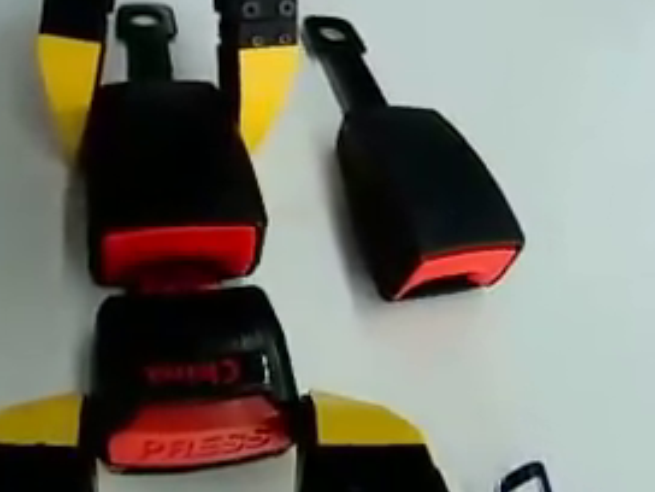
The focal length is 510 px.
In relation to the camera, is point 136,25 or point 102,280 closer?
point 102,280

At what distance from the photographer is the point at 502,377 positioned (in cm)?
17.1

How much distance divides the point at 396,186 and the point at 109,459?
0.380ft

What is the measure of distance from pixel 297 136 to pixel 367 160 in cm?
3.8

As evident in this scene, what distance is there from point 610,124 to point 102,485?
0.332 meters

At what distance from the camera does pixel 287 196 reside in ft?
0.596

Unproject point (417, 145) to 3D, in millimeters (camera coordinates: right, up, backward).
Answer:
(33, 34, -176)

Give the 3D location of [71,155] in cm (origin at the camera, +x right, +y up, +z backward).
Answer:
(-8.8, 3.1, -15.9)

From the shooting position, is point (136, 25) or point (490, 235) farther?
point (136, 25)

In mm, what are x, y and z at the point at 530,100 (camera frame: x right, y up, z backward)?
(122, 77, -272)

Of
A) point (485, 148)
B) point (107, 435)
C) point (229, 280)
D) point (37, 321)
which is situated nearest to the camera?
point (107, 435)

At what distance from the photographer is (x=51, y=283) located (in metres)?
0.136

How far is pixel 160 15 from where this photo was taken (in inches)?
8.24

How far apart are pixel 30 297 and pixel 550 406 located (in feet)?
0.592

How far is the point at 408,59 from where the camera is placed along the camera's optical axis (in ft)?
0.828

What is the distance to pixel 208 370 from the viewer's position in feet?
0.393

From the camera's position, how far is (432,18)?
0.929ft

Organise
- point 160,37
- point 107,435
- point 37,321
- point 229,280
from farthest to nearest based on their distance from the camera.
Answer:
point 160,37 > point 229,280 > point 37,321 > point 107,435

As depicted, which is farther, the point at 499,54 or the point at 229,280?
the point at 499,54

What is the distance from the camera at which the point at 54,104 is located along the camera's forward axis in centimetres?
13.8

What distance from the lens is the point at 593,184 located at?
0.251m

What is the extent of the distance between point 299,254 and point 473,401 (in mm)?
78

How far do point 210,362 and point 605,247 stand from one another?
0.201 meters
